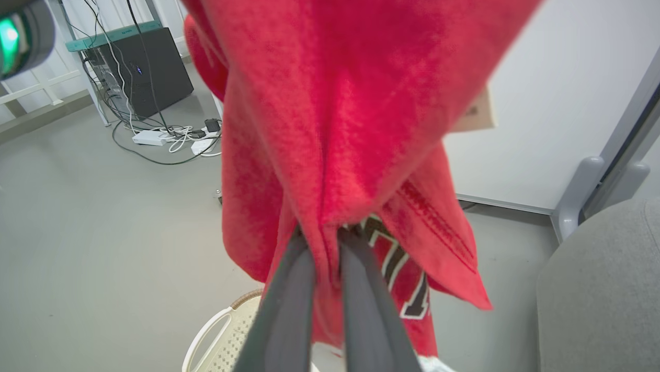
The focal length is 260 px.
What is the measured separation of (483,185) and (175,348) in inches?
31.94

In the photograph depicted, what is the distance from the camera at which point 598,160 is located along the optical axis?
0.499m

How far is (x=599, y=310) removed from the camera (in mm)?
266

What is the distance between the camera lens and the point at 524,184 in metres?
0.599

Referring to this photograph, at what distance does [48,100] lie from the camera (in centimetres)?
180.7

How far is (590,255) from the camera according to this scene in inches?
12.44

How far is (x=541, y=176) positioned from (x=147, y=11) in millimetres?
2388

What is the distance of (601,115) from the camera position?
45.3 centimetres

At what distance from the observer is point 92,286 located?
0.682m

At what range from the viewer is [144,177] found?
1.084 meters

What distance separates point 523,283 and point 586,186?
25.5cm

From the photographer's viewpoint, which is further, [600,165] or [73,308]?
[73,308]

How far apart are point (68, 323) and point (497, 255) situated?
3.551ft

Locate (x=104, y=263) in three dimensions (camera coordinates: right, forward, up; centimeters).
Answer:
(-67.6, 73.9, -23.3)

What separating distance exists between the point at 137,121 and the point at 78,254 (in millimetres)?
1090

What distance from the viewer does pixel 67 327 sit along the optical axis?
592mm

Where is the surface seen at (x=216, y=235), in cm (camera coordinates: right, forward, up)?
(-34.7, 77.4, -15.0)

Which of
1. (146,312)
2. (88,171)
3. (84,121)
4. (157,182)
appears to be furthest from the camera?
(84,121)

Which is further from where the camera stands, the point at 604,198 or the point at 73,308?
the point at 73,308

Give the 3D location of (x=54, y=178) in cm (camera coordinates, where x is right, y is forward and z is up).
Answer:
(-134.3, 117.9, 3.7)

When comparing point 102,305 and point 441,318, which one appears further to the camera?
point 102,305

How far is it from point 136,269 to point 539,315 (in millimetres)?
939

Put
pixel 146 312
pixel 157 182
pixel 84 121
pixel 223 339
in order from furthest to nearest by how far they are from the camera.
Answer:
pixel 84 121 > pixel 157 182 > pixel 146 312 > pixel 223 339
